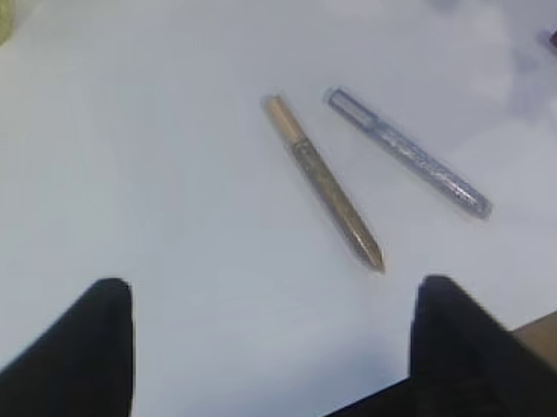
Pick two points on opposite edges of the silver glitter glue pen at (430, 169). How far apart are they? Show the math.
True size ≈ 13.1 cm
Opposite edges: (329, 93), (489, 214)
Size in pixels = √((489 - 329)² + (214 - 93)²) = 201 px
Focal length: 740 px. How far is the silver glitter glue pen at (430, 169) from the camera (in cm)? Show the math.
Depth = focal length · true size / size in pixels = 740 · 13.1 / 201 = 48.2 cm
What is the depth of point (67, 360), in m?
0.090
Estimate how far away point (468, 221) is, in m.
0.488
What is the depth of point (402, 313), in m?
0.467
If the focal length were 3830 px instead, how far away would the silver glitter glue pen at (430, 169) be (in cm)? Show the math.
Depth = focal length · true size / size in pixels = 3830 · 13.1 / 201 = 249.6 cm
